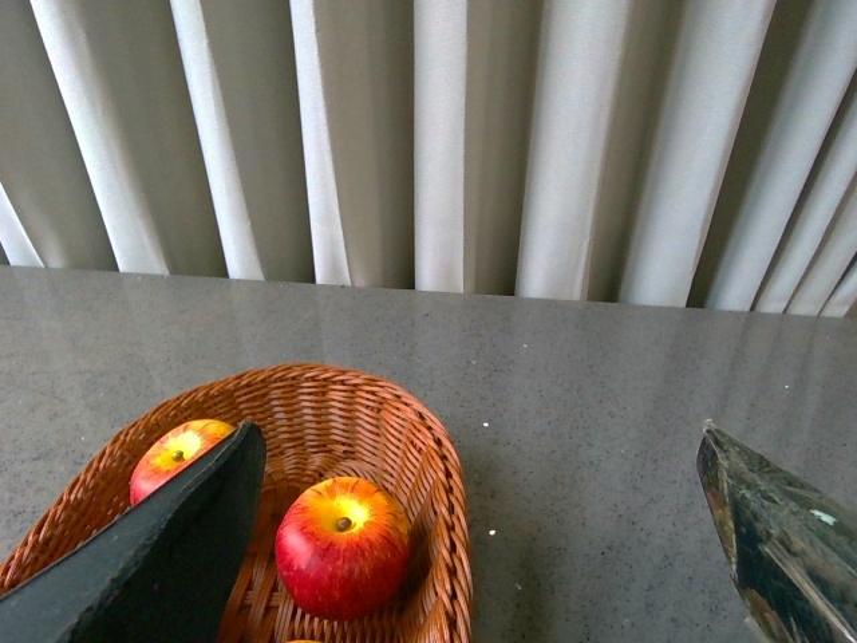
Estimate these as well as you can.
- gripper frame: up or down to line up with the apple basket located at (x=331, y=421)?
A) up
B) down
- B
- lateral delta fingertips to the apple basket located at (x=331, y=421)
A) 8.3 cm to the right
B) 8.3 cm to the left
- B
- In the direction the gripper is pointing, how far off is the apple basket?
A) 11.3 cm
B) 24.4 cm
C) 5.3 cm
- B
